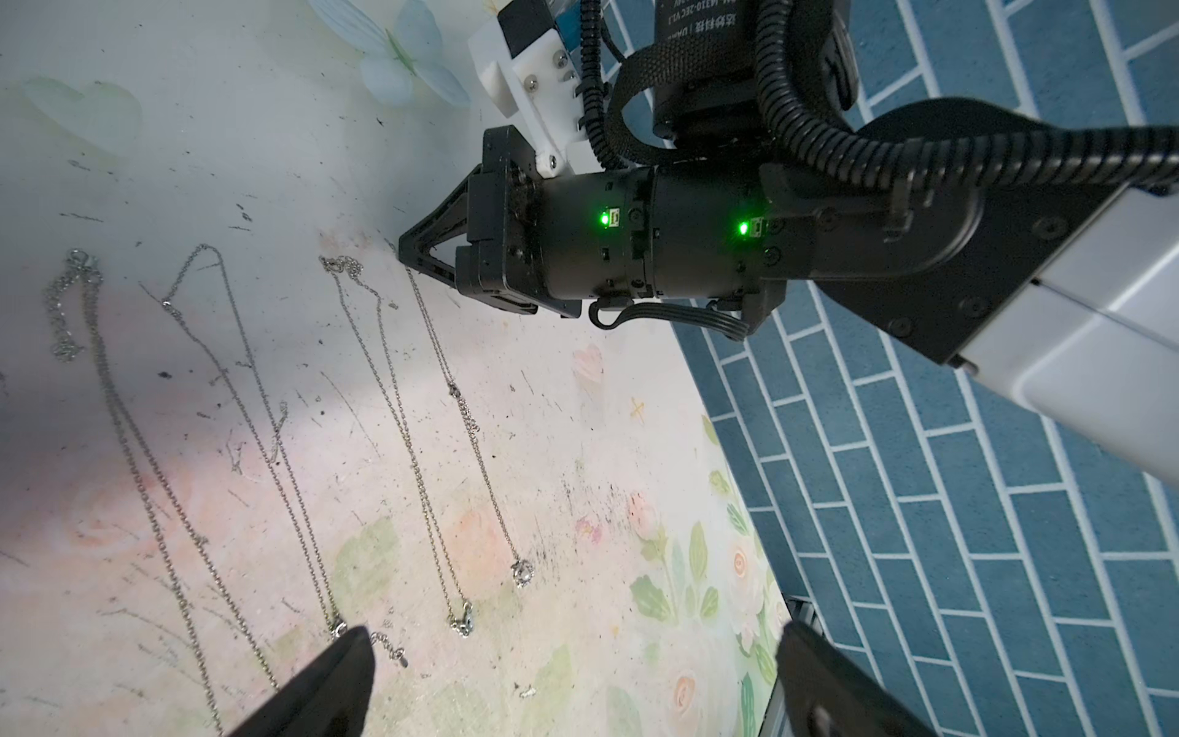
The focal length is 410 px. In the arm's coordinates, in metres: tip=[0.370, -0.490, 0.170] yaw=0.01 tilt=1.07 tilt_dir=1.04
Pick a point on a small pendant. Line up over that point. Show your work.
Small pendant: pixel (522, 569)
Going straight down, the gripper lands at: (358, 601)
Offset right in the picture ≈ 0.095 m
Offset up in the picture ≈ 0.013 m
Picture right, in the arm's axes = (cos(yaw), sin(yaw)) = (cos(0.01), sin(0.01)) = (1.000, 0.010)
Picture up, in the arm's axes = (-sin(yaw), cos(yaw)) = (-0.010, 1.000)
Move = offset right × picture right + offset up × picture up = 0.095 × (1.000, 0.010) + 0.013 × (-0.010, 1.000) = (0.095, 0.014) m
Target = tip + move = (0.370, -0.490) + (0.095, 0.014) = (0.465, -0.476) m
Distance to move = √(0.095² + 0.014²) = 0.096 m
Lined up to begin with (within 0.02 m)? 0.096 ≥ 0.02, so no
